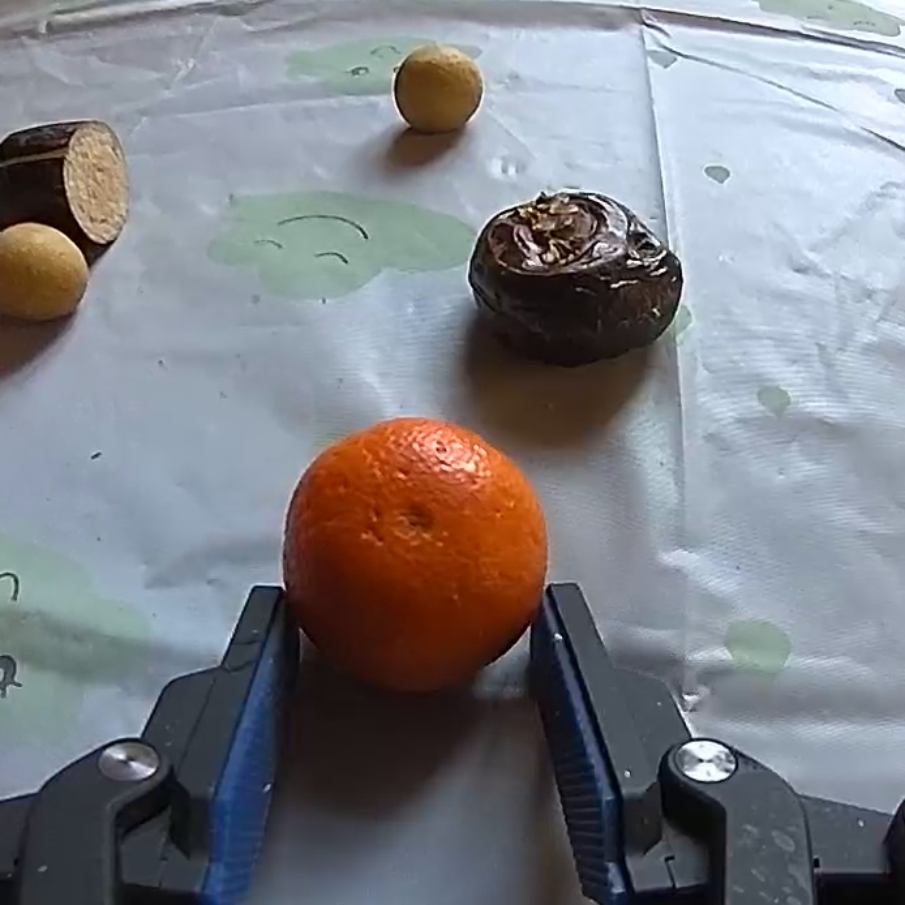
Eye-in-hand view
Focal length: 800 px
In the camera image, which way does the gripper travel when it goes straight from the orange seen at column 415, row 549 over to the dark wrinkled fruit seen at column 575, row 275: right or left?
right
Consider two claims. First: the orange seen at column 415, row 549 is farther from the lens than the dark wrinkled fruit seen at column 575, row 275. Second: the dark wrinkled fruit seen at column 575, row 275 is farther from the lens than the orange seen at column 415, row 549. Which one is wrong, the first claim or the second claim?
the first claim
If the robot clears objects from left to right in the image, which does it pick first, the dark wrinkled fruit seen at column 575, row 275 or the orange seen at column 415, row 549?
the orange
